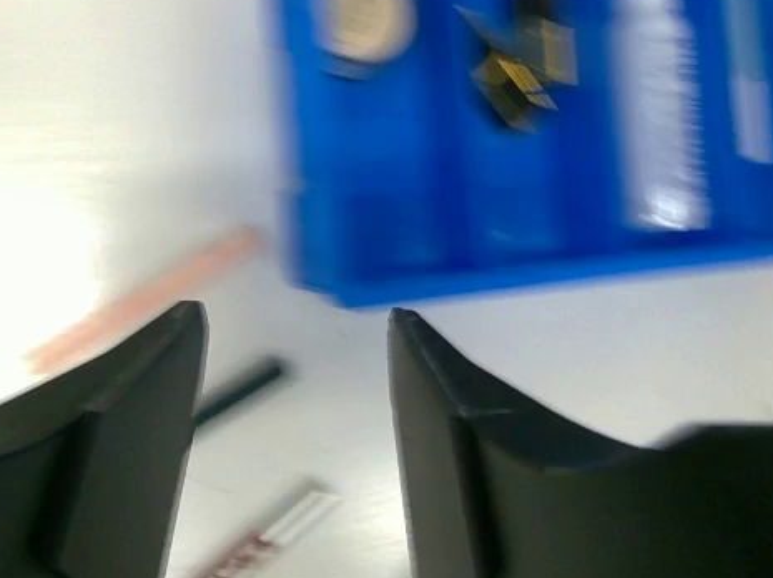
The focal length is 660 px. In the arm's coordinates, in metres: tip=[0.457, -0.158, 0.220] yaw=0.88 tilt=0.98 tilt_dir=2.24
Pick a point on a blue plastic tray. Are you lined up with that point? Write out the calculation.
Blue plastic tray: pixel (421, 200)
Where the gripper would land, going straight down: (192, 302)
Gap right in the image: about 0.128 m
Gap up in the image: about 0.059 m
Image right, in the arm's axes = (cos(yaw), sin(yaw)) = (cos(0.88), sin(0.88)) = (0.637, 0.771)
Image up, in the arm's axes = (-sin(yaw), cos(yaw)) = (-0.771, 0.637)
Move = gap right * image right + gap up * image up = 0.128 * (0.637, 0.771) + 0.059 * (-0.771, 0.637) = (0.036, 0.136) m
Goal = tip + move = (0.457, -0.158) + (0.036, 0.136) = (0.493, -0.022) m
Distance to move = sqrt(0.036^2 + 0.136^2) = 0.141 m
Lined up (within 0.02 m)? 0.141 >= 0.02, so no
